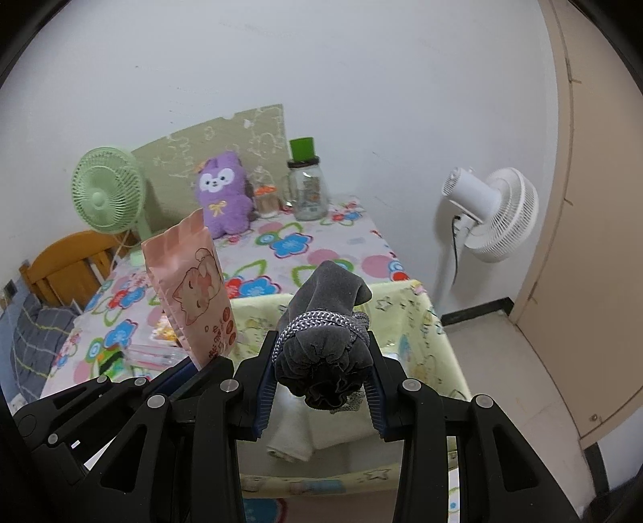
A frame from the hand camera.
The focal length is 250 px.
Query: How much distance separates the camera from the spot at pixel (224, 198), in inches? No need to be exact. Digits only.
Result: 20
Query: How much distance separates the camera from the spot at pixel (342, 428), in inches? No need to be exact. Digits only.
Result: 7
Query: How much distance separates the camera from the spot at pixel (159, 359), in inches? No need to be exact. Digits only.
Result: 10
